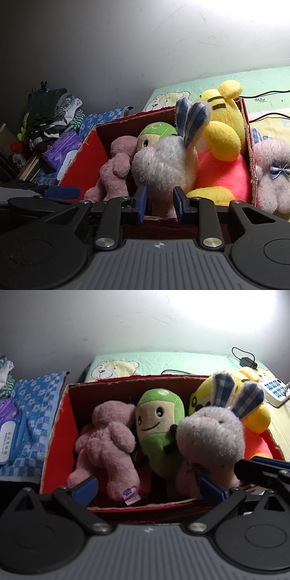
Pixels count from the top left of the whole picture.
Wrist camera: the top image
what is the distance from camera to the spot at (192, 182) minus the distance to the spot at (43, 206)
Use centimetres.
~6.7 cm
How far from the camera would you say the red cardboard box at (249, 142) is, in centimetres?
~17.9 cm
Which is farther out, the spot at (66, 17) or the spot at (234, 47)?
The spot at (66, 17)
is the spot at (166, 67) further away than 140 cm from cam
No
i need the depth for the spot at (131, 79)
Use centimetres.
~73.8 cm
What's the distance from my viewpoint to the spot at (34, 31), in centimetres?
~66.2 cm
If you measured straight from the spot at (166, 67) to the red cardboard box at (249, 142) with a ruler, what would you get, in centimetres?
~55.9 cm
